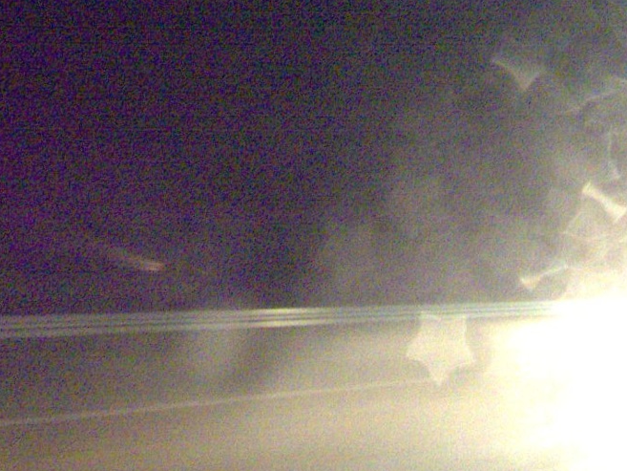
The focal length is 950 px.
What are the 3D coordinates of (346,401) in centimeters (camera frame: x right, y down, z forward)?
(37, 176, 1036)

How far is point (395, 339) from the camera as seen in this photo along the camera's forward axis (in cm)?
1756

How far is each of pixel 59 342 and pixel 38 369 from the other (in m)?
3.18

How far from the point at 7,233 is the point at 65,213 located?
2159mm

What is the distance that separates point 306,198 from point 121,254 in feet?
49.5

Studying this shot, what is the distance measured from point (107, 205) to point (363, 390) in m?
17.2

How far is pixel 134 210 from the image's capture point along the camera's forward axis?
23.0 metres

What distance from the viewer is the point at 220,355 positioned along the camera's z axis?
584 inches

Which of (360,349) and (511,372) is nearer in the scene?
(511,372)

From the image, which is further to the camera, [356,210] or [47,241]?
[356,210]

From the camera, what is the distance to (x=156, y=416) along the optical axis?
9.29 meters

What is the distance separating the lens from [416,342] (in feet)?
57.6

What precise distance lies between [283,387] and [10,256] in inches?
641

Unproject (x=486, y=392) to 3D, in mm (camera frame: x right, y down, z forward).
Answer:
(2049, 1795, 11157)

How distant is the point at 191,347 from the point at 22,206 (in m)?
12.8

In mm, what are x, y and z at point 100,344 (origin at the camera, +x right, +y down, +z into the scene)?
(-3130, 1550, 13975)

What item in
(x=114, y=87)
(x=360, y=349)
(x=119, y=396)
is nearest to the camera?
(x=119, y=396)

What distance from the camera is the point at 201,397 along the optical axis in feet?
34.1

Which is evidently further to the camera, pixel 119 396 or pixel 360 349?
pixel 360 349

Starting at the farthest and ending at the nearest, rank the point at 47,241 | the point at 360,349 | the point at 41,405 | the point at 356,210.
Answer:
the point at 356,210, the point at 47,241, the point at 360,349, the point at 41,405

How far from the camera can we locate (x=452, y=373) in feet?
42.5

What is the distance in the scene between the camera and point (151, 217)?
75.9ft

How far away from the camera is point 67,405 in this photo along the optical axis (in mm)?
9741
